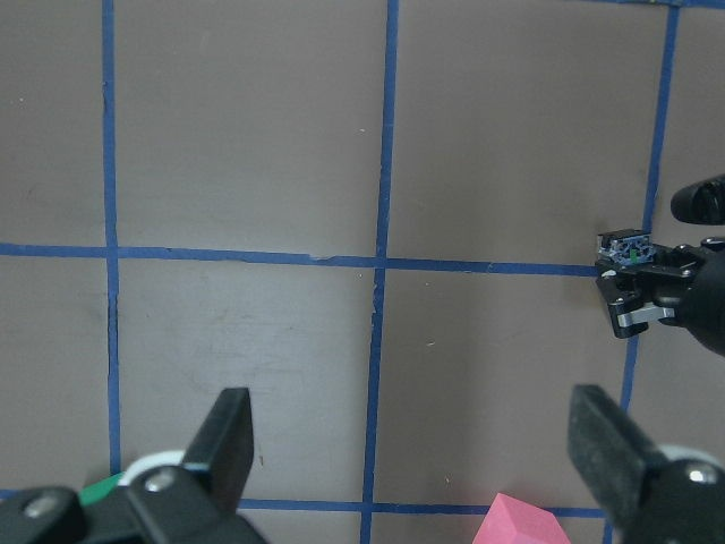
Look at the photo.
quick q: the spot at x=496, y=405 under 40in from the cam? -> yes
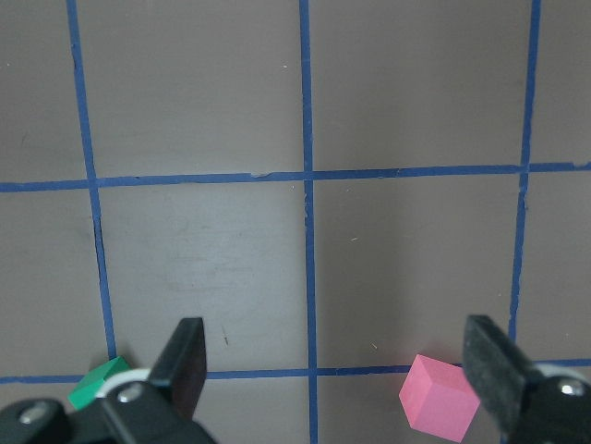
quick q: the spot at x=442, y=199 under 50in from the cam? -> yes
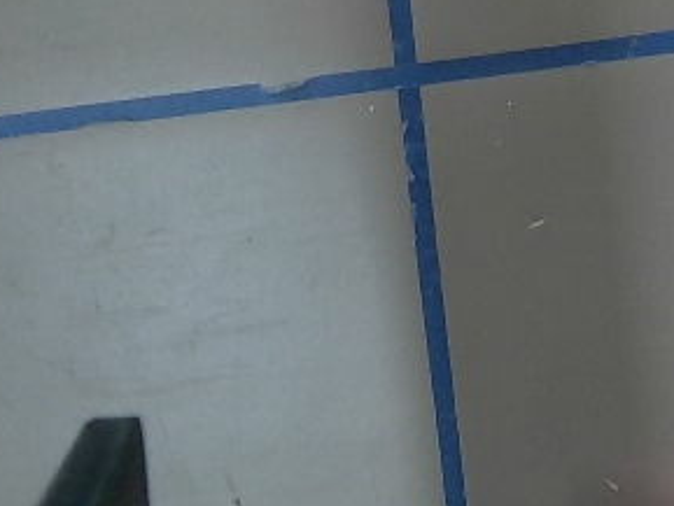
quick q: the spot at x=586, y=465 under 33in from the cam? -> yes
